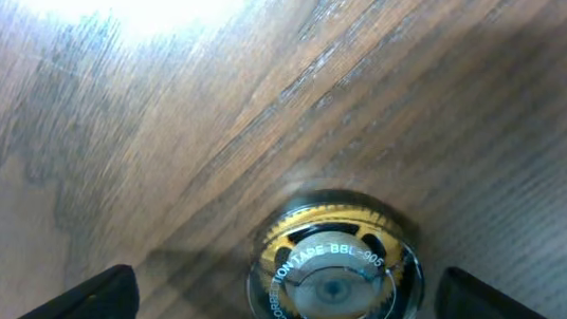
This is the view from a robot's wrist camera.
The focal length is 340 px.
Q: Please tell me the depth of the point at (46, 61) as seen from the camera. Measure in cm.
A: About 8.5 cm
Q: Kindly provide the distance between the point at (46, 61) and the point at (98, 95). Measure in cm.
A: About 1.4 cm
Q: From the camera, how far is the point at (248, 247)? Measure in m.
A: About 0.104 m
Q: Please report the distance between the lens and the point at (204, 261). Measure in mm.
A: About 107 mm
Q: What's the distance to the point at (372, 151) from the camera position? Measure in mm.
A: About 91 mm
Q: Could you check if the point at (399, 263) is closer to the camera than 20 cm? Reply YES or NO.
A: YES
